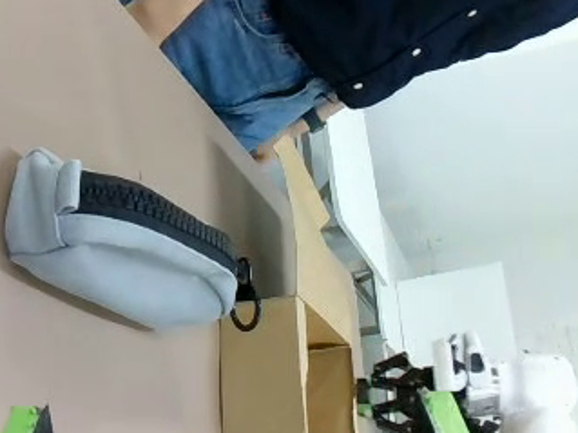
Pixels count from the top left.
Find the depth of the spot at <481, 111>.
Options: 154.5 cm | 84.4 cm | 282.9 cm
282.9 cm
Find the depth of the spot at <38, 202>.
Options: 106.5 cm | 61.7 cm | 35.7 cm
35.7 cm
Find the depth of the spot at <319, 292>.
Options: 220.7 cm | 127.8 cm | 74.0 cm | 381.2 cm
74.0 cm
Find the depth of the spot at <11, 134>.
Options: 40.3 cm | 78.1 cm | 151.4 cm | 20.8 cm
40.3 cm
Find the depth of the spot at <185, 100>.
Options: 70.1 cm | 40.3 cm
70.1 cm
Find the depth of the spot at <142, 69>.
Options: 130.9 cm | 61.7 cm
61.7 cm
